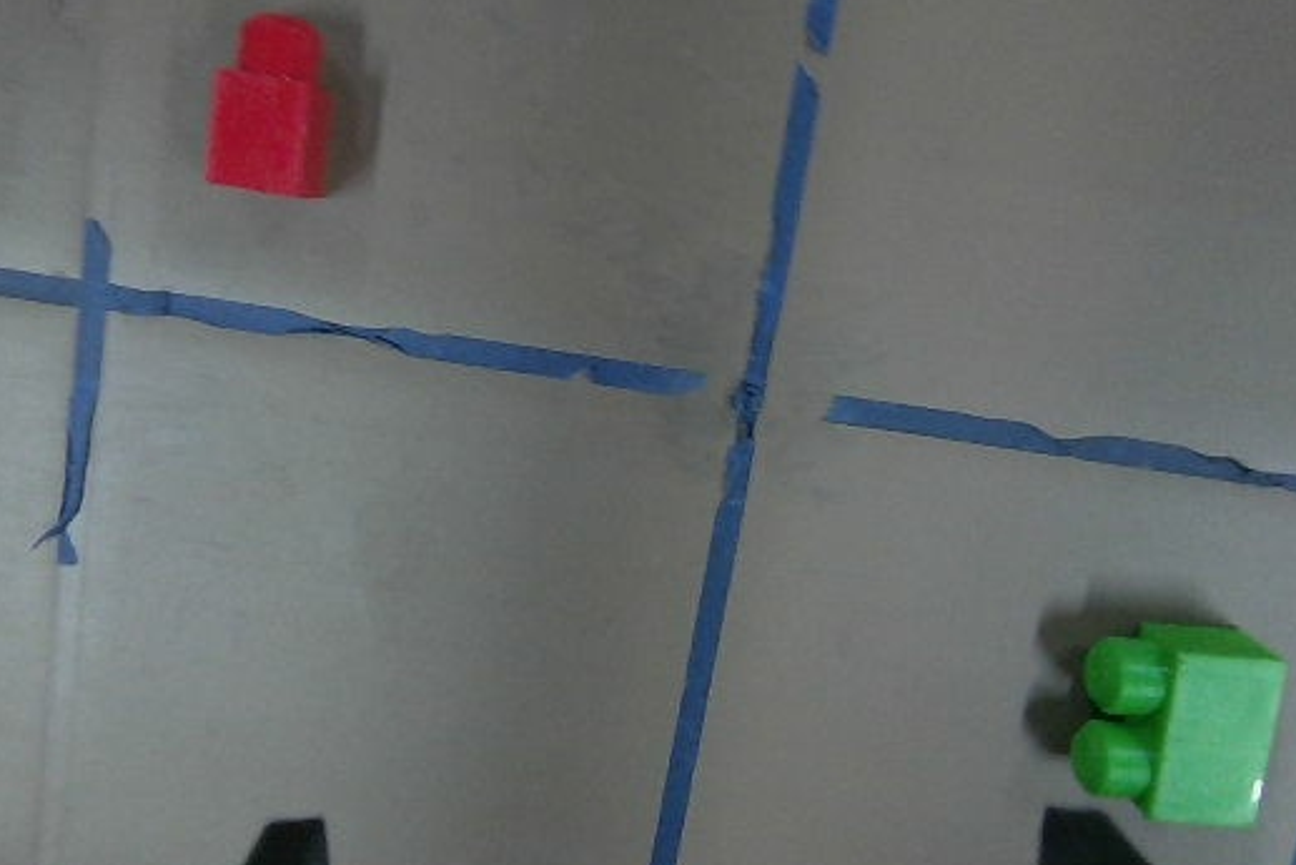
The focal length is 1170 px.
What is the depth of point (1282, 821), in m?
0.44
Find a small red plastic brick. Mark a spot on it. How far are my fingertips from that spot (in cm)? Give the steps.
Where the fingertips would meet: at (677, 841), depth ≈ 16.0 cm
Small red plastic brick: at (271, 106), depth ≈ 37.3 cm
Forward = object depth − fingertip depth = 37.3 − 16.0 = 21.3 cm
Right of the fingertips ≈ -11.4 cm
Down from the fingertips ≈ -15.8 cm
Distance = √(forward² + right² + down²) = √(21.3² + (-11.4)² + (-15.8)²) = 28.9 cm
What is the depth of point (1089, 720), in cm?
43.6
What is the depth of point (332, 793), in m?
0.45
